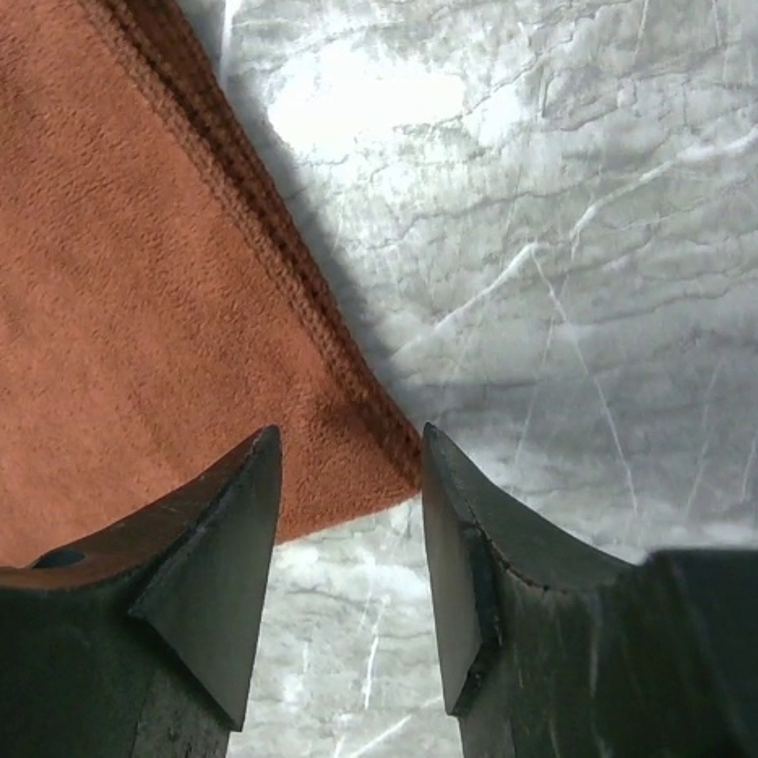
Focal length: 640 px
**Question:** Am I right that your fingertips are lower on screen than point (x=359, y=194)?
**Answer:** yes

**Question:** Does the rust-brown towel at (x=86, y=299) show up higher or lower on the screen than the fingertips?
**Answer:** higher

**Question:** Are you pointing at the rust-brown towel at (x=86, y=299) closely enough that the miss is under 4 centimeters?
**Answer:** no

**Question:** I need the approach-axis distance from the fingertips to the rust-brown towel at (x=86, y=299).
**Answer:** about 5 centimeters

